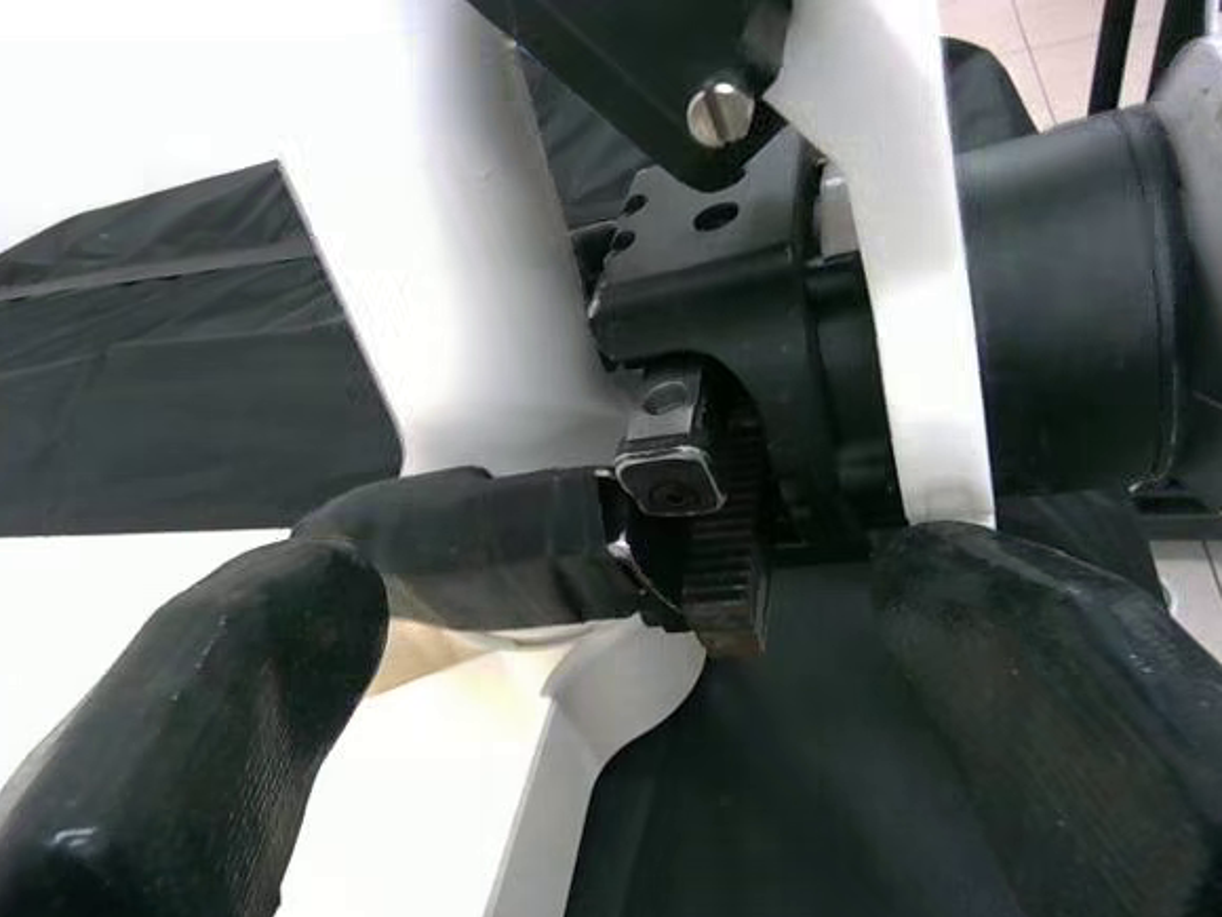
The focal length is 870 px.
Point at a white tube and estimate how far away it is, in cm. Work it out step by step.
Pixel: (424, 184)
Endpoints: (332, 278), (558, 210)
Apparent size = √((558 − 332)² + (278 − 210)²) = 236 px
Real size ≈ 3.2 cm
Distance from the camera = focal length × real size ÷ apparent size = 870 × 3.2 ÷ 236 = 11.8 cm
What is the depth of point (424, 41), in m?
0.10
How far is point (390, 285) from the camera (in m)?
0.12
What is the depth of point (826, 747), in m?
0.17
